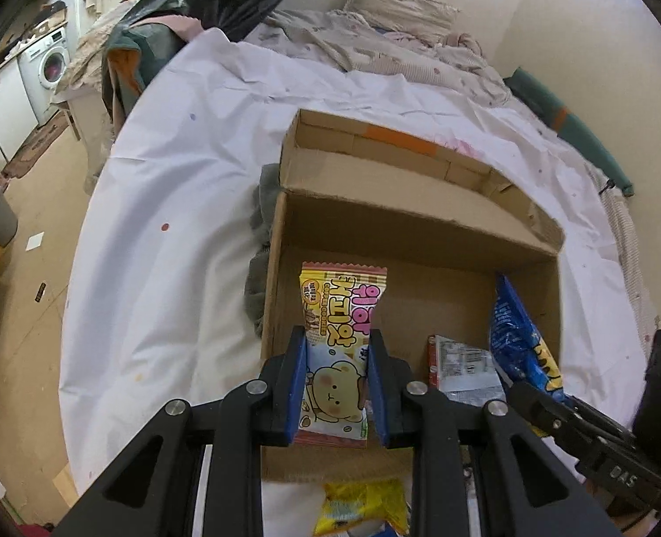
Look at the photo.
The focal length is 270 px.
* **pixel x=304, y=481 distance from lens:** 5.0 in
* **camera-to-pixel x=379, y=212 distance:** 7.0 in
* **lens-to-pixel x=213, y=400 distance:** 8.3 in
